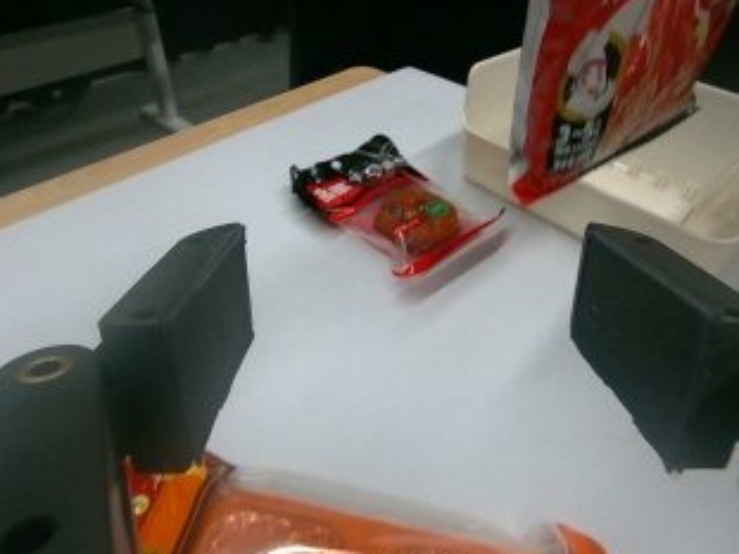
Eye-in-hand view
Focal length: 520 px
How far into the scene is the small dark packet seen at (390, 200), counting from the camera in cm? 39.5
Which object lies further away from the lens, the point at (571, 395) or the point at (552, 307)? point at (552, 307)
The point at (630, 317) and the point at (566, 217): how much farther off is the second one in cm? 30.0
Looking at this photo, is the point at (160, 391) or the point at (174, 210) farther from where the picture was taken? point at (174, 210)
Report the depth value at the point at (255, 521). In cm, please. 21.5
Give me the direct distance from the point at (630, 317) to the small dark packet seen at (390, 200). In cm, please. 31.3
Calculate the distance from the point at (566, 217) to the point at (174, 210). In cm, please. 30.3
